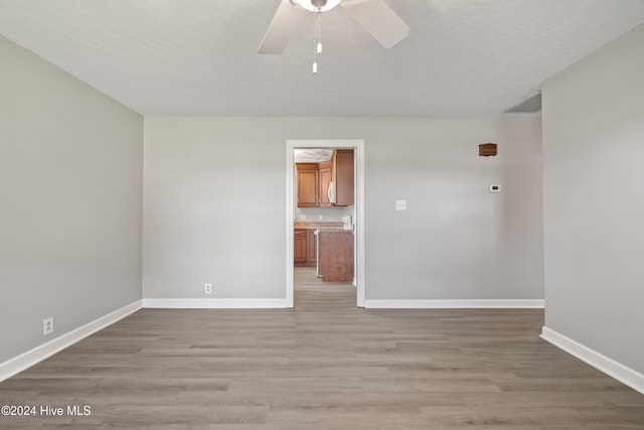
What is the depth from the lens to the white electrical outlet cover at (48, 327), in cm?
255.3
